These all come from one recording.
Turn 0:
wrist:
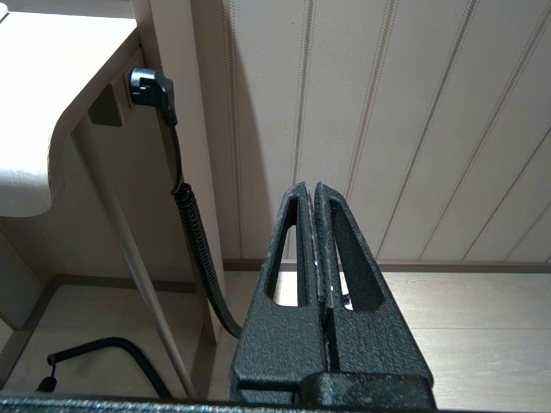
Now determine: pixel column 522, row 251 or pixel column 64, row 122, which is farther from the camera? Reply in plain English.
Looks like pixel column 522, row 251.

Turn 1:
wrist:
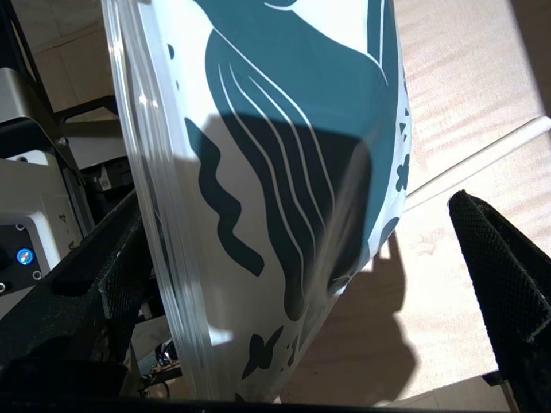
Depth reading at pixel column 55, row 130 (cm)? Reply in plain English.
Close to 40.2 cm.

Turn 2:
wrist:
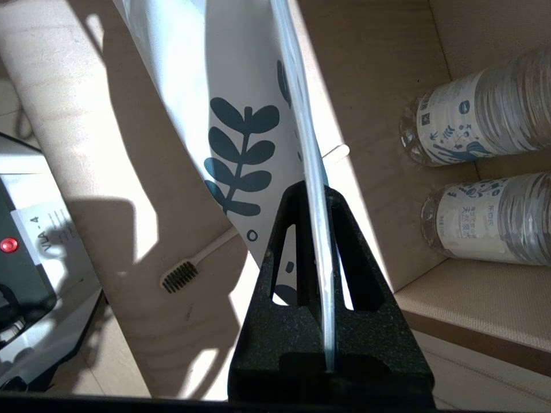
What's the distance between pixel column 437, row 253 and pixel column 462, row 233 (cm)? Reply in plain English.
Just about 5.8 cm.

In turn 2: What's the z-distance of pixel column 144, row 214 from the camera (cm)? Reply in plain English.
24.5 cm.

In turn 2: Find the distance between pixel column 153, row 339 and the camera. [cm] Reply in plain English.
25.0 cm from the camera.

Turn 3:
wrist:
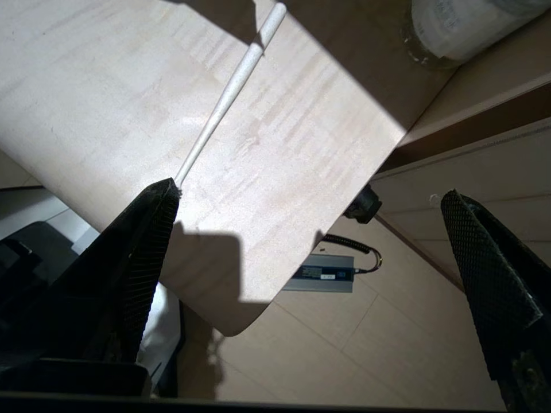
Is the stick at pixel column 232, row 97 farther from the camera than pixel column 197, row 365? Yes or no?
No

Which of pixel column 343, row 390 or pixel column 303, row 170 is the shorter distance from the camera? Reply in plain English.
Looks like pixel column 303, row 170.

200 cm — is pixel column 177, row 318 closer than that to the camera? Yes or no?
Yes

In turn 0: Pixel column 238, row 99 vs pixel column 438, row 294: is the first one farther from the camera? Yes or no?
No

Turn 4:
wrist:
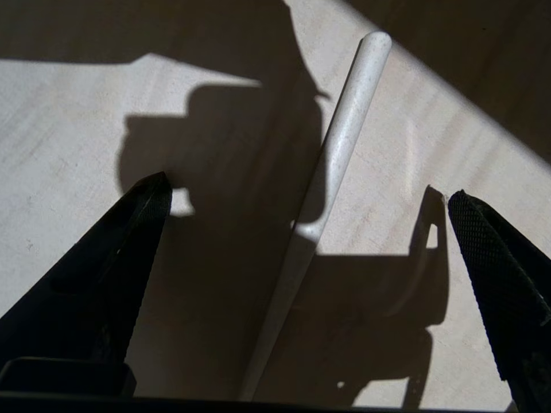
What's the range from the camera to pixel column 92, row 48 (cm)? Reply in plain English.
11.2 cm from the camera.

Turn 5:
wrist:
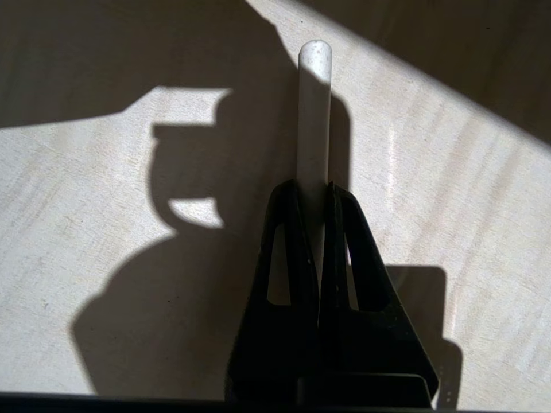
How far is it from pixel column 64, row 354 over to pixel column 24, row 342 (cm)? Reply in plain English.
Approximately 1.1 cm.

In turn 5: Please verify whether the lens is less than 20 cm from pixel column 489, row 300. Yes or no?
Yes

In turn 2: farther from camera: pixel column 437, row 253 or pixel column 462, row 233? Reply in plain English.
Pixel column 437, row 253 is further away.

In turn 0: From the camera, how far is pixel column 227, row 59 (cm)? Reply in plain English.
Around 62.8 cm.

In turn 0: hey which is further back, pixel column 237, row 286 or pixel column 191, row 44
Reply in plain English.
It would be pixel column 237, row 286.

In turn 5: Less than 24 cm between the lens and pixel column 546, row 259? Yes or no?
Yes

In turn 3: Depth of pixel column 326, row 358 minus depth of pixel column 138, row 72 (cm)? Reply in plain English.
Pixel column 326, row 358 is farther by 77.6 cm.

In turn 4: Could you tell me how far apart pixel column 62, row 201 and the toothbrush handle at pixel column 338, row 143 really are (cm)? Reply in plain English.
Approximately 9.2 cm.

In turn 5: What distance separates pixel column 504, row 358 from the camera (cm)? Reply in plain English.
11.1 cm.

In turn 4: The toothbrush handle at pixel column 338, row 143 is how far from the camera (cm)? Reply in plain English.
Estimated at 12.6 cm.

